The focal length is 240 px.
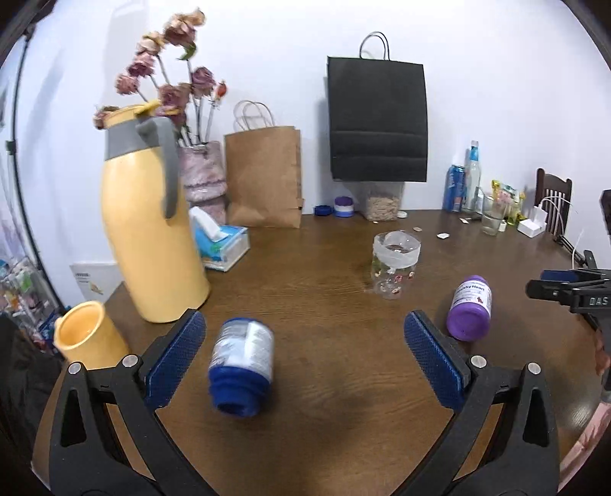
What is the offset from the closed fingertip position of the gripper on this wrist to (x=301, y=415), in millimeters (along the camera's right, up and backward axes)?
(-2, -135, -56)

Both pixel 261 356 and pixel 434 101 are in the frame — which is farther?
pixel 434 101

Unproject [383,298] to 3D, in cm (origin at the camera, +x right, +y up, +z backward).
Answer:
(12.5, -8.6, -34.6)

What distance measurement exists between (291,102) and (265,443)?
70.3cm

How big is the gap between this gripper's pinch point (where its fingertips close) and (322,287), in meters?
0.255

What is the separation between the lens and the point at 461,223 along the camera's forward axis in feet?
2.010

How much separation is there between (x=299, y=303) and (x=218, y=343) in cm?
16.0

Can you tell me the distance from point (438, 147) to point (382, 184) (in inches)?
11.24

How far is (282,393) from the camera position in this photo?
211 millimetres

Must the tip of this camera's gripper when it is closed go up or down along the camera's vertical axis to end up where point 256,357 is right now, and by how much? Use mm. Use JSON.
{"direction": "down", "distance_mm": 68}

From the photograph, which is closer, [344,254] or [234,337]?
[234,337]

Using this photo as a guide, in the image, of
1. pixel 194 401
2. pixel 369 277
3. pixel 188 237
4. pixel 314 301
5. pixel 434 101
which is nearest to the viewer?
pixel 194 401

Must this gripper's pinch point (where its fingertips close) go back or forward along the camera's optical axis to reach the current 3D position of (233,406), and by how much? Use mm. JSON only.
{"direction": "forward", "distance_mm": 30}

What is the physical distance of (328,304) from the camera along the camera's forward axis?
1.123ft

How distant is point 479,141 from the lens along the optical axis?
0.614 meters

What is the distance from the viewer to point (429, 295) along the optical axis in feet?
1.114

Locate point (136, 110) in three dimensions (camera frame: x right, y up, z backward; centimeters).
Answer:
(-20.8, 16.5, -20.2)

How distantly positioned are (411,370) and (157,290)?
0.343 meters

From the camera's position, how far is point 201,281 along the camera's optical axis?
342 mm

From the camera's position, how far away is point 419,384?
8.00 inches

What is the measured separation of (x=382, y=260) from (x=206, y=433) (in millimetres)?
309

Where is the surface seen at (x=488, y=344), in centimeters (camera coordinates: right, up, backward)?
(25.6, -14.0, -22.7)

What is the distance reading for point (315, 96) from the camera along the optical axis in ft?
1.831

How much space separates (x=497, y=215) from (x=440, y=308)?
1.471ft

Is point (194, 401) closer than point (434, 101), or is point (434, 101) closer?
point (194, 401)

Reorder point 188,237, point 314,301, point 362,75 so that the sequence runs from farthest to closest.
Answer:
point 362,75 → point 314,301 → point 188,237

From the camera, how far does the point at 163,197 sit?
0.244 m
